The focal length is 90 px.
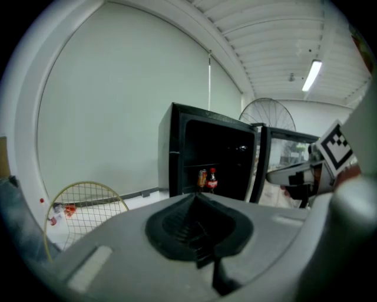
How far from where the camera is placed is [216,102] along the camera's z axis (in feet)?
4.26

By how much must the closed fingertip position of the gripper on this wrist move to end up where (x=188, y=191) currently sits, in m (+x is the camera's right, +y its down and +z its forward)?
(-0.029, 0.206, 0.394)

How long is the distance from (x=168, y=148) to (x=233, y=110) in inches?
82.50

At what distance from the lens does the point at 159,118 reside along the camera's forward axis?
0.75 metres

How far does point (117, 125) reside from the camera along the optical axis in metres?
0.53

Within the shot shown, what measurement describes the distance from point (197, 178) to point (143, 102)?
720 mm

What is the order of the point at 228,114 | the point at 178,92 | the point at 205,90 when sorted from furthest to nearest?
the point at 228,114, the point at 205,90, the point at 178,92

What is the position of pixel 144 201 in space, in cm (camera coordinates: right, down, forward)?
(-43.2, 47.7, 68.2)

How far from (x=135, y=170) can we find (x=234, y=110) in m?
2.15

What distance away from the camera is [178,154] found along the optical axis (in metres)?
0.19

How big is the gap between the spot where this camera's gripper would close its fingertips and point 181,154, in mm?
101

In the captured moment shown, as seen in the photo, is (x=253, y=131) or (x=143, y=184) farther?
(x=143, y=184)

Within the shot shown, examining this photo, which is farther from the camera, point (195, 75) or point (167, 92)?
point (195, 75)

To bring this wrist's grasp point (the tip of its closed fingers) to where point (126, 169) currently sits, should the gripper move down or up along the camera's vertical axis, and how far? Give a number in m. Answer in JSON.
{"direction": "down", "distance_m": 0.112}

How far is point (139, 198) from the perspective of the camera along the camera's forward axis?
2.297 ft

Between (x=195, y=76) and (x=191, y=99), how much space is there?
341 mm

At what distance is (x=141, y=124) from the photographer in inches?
25.44

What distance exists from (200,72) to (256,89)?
100.39 inches

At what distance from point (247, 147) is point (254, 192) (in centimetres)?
20.5

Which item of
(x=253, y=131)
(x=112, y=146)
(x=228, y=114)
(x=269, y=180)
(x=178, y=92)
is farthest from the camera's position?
(x=228, y=114)

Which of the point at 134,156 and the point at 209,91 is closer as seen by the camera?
the point at 134,156

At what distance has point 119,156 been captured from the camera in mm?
566

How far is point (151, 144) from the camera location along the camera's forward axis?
731 millimetres

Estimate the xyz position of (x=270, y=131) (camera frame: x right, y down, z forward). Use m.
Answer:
(0.302, -0.069, 0.278)

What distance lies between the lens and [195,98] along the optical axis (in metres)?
1.00

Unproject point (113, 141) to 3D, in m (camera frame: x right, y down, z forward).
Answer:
(-0.570, -0.056, 0.524)

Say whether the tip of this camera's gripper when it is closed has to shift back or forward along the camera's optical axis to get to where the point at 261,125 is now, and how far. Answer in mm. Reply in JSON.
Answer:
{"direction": "forward", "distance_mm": 190}
